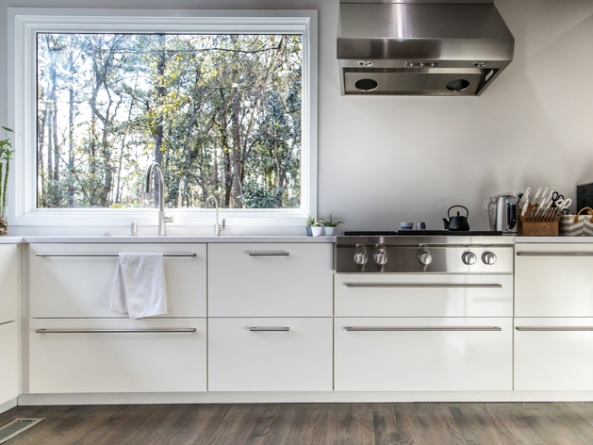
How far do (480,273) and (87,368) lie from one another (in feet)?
6.51

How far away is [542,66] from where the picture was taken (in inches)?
103

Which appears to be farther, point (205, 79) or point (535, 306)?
point (205, 79)

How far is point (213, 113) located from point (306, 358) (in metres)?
1.61

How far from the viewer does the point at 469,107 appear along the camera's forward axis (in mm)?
2627

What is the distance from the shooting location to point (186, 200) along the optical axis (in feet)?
8.94

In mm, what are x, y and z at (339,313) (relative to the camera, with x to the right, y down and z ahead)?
(214, 450, 2102)

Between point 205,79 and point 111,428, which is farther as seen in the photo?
point 205,79

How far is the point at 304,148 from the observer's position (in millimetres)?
2684

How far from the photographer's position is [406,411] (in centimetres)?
208

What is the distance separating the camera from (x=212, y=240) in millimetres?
2104

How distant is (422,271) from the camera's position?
2.09 meters

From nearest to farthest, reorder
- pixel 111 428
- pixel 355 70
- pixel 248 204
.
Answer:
pixel 111 428, pixel 355 70, pixel 248 204

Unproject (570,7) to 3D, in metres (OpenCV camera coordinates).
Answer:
(1.69, -1.33, 2.62)

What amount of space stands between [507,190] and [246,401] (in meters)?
1.96

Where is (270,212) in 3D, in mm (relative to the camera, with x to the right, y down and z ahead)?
(-168, -63, 2701)

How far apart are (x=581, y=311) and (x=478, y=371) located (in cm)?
58

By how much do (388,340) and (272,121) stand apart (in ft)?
4.95

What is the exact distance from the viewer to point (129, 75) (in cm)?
272

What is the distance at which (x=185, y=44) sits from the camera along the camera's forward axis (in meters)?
2.71

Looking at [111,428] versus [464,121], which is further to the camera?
[464,121]

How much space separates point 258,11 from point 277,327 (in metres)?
1.90

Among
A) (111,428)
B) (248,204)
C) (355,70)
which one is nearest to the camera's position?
(111,428)
